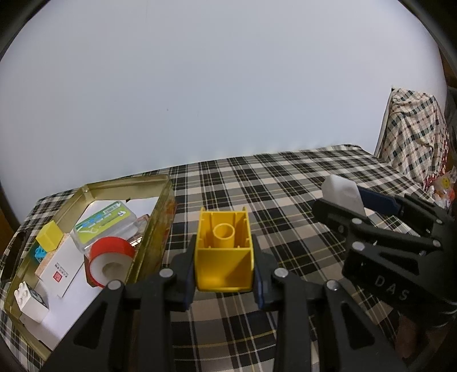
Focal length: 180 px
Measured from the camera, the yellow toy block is 10 centimetres away.
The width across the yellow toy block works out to 3 centimetres.
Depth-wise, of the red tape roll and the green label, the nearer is the red tape roll.
